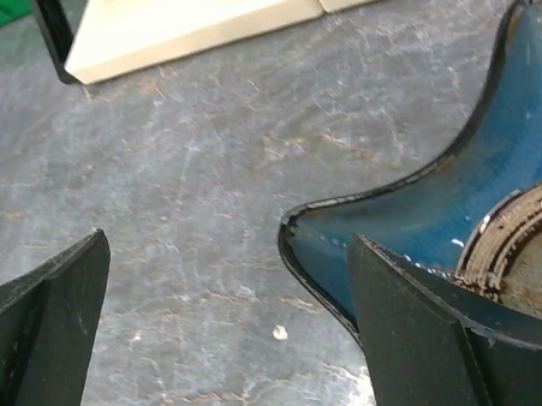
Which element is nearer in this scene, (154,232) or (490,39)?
(490,39)

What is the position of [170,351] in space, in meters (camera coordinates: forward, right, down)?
(0.262, -0.057, 0.083)

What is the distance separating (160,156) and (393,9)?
0.173 metres

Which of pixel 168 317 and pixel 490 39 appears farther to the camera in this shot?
pixel 168 317

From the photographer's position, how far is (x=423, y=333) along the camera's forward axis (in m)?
0.095

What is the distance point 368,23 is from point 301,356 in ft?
0.586

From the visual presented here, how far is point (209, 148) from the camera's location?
29.6cm

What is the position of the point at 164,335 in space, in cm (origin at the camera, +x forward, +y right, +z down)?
(26.8, -6.1, 7.6)

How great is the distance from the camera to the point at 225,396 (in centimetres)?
23.5

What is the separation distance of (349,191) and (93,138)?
0.770 ft

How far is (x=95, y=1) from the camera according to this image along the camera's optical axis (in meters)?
0.390

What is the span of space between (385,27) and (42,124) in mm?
331

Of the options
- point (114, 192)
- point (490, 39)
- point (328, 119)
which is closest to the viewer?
point (490, 39)

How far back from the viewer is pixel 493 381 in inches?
2.80

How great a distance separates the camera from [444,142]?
217mm

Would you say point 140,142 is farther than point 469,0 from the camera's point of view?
Yes

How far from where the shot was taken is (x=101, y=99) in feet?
1.262

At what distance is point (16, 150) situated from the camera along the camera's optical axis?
0.441 meters

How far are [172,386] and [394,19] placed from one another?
0.230 metres

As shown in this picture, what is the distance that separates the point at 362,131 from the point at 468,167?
0.239 ft

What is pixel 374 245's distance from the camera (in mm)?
134

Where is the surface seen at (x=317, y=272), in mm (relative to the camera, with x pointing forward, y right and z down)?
(190, 18, 27)

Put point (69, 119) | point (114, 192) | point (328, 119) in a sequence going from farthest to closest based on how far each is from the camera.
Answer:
point (69, 119) → point (114, 192) → point (328, 119)
